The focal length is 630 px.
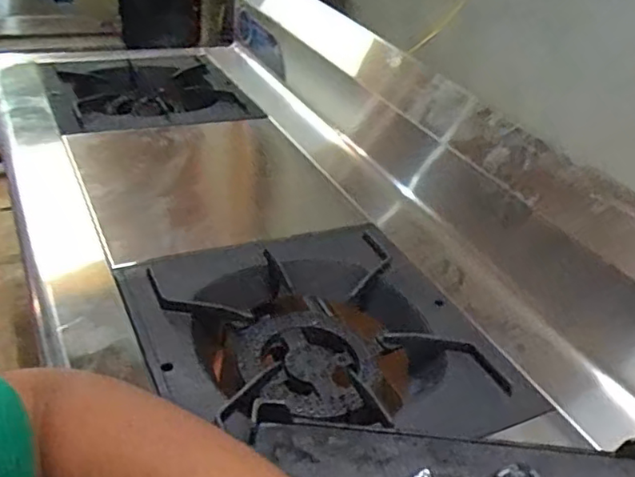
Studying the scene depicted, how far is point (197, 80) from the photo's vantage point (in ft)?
3.406

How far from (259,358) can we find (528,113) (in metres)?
1.183

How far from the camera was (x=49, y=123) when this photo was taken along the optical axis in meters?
0.851

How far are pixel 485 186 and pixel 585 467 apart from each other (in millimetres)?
314

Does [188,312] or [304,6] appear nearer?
[188,312]

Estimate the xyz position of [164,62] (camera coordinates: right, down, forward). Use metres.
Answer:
(-0.262, -0.301, 1.075)

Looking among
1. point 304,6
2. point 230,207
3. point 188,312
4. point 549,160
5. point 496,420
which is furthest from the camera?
point 304,6

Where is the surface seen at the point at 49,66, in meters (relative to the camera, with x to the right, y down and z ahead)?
(-0.422, -0.272, 0.989)

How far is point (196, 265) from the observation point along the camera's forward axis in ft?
2.110

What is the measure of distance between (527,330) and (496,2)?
1.086 meters

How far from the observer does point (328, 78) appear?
98.1cm

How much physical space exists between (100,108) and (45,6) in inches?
44.94

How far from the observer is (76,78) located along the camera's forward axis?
0.998 m

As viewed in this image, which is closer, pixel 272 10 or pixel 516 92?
pixel 272 10

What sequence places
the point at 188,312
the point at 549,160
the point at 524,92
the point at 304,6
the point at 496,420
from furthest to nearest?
the point at 524,92 > the point at 304,6 > the point at 549,160 > the point at 188,312 > the point at 496,420

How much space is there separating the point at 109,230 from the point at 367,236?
275 millimetres

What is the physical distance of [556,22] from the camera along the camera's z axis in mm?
1436

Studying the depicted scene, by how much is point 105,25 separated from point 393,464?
1988mm

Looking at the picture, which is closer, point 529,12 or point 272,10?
point 272,10

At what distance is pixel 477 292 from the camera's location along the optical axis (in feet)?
2.153

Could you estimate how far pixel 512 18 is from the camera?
1.472 meters

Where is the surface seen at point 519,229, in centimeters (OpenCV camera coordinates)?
(20.6, -0.9, 64.0)

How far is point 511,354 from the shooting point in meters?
0.595
